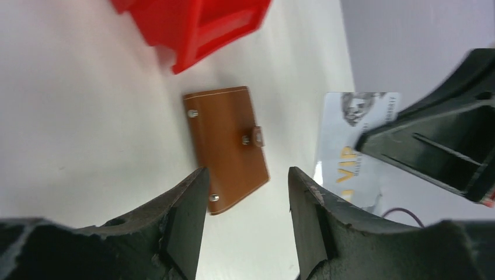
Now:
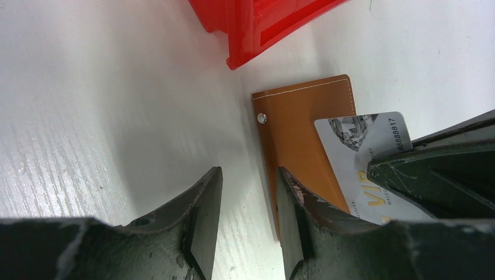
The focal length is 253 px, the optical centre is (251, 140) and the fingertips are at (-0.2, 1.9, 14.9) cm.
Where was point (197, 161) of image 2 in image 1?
[144, 146]
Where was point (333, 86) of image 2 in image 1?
[238, 93]
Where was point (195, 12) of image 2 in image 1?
[140, 30]
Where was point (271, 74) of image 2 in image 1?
[194, 81]
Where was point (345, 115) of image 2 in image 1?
[247, 114]
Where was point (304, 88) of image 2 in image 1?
[220, 93]
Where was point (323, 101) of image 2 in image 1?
[233, 104]
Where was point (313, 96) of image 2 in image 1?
[226, 99]
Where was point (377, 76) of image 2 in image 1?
[265, 89]
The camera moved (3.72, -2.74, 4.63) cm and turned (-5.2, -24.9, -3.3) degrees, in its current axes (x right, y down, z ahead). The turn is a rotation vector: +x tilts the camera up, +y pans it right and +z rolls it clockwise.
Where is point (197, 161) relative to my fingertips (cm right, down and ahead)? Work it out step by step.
Same point in image 1: (144, 146)
Lens distortion: small
Corrected for the turn = (144, 146) rotated by (5.2, 24.9, 3.3) degrees = (260, 120)
Disparity in x = 260 - 197 = 63 px
Pixels from centre = 260 - 251 = 9 px
Depth = (focal length · move right - pixels from centre · move ahead) / disparity = (253 · 3.72 - 9 · 4.63) / 63 = (941.16 - 41.67) / 63 = 899.49 / 63 = 14.3 cm
Right of the camera = (x - centre x) · depth / focal length = (197 - 251) · 14.3 / 253 = -3.1 cm
Down from the camera = (y - centre y) · depth / focal length = (161 - 140) · 14.3 / 253 = 1.2 cm
Offset = (right, down, depth) - fingertips = (-3.1, 1.2, 14.3) - (-0.2, 1.9, 14.9) = (-2.9, -0.7, -0.6) cm
Between the fingers? maybe
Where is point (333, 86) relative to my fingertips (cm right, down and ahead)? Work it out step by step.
Same point in image 1: (238, 93)
Lens distortion: small
Corrected for the turn = (238, 93) rotated by (5.2, 24.9, 3.3) degrees = (358, 66)
Disparity in x = 358 - 333 = 25 px
Pixels from centre = 358 - 251 = 107 px
Depth = (focal length · move right - pixels from centre · move ahead) / disparity = (253 · 3.72 - 107 · 4.63) / 25 = (941.16 - 495.41) / 25 = 445.75 / 25 = 17.8 cm
Right of the camera = (x - centre x) · depth / focal length = (333 - 251) · 17.8 / 253 = 5.8 cm
Down from the camera = (y - centre y) · depth / focal length = (86 - 140) · 17.8 / 253 = -3.8 cm
Offset = (right, down, depth) - fingertips = (5.8, -3.8, 17.8) - (-0.2, 1.9, 14.9) = (6.0, -5.7, 2.9) cm
Between the fingers? no
